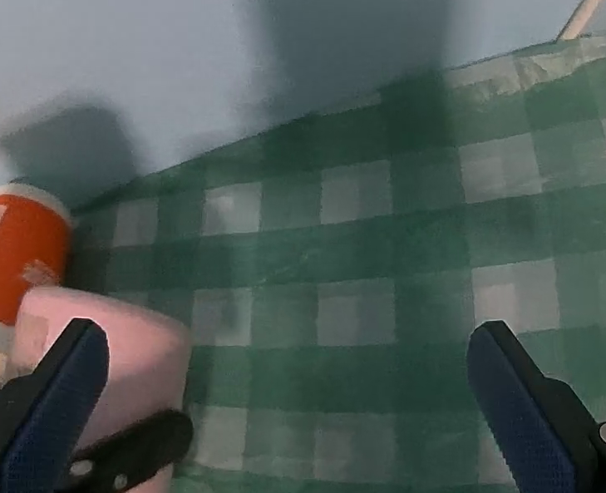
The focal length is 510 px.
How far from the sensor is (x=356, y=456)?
0.646 feet

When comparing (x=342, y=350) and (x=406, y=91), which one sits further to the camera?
(x=406, y=91)

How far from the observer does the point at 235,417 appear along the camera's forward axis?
22.5cm

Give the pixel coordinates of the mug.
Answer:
(118, 341)

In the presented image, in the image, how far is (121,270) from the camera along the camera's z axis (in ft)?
0.942

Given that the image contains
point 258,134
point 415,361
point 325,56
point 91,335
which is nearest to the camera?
point 91,335

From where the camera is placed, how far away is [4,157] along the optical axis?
0.272 meters

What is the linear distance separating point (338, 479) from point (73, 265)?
0.213 metres

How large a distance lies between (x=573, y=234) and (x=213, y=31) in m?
0.175

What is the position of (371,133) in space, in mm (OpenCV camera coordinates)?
(34, -55, 246)

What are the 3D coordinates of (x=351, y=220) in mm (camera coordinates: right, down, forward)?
(22, -12, 238)

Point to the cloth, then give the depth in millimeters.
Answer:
[391, 236], 226 millimeters

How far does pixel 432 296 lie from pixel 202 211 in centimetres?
13.5

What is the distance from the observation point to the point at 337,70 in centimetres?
23.4

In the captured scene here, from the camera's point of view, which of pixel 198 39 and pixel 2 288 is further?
pixel 2 288

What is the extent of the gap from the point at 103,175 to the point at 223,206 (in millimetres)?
88

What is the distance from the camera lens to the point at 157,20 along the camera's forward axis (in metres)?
0.196

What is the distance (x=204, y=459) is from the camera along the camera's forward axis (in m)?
0.223

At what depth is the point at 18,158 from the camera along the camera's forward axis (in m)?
0.275
